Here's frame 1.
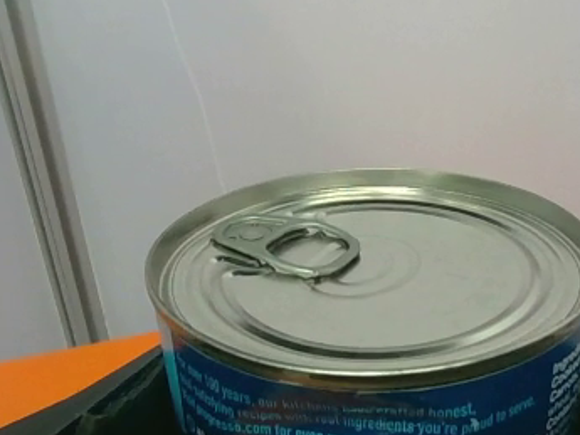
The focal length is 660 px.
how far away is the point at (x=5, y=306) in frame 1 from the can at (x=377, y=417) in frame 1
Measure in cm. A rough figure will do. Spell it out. Sixty centimetres
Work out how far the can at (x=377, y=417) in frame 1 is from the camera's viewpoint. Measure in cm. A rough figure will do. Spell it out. Eight centimetres
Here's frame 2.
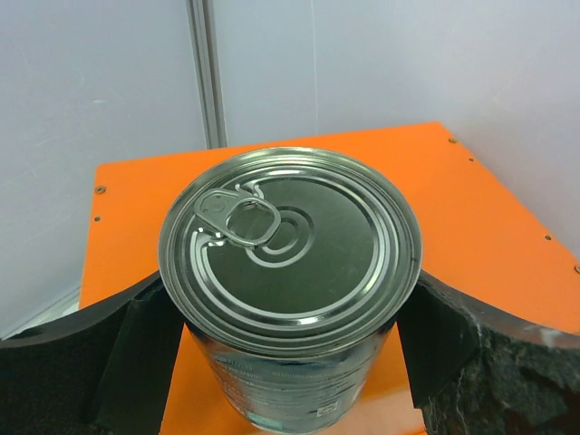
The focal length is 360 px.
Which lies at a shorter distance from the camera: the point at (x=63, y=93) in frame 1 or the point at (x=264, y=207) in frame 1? The point at (x=264, y=207) in frame 1
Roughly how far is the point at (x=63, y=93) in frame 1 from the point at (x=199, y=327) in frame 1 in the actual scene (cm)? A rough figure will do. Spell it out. Fifty-one centimetres
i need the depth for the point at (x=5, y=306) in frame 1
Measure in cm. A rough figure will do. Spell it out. Sixty-two centimetres
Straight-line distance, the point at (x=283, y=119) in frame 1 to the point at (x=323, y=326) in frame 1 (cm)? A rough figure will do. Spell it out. Thirty-three centimetres
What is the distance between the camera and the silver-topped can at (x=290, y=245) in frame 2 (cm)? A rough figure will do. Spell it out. Eleven centimetres
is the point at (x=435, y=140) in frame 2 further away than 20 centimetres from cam Yep
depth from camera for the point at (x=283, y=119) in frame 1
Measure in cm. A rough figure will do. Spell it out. Forty-one centimetres
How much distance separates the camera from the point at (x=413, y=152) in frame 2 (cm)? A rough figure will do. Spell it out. Thirty-four centimetres
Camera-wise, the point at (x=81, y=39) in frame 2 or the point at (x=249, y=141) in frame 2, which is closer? The point at (x=81, y=39) in frame 2
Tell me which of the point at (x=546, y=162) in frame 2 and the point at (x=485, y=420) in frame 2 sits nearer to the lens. The point at (x=485, y=420) in frame 2
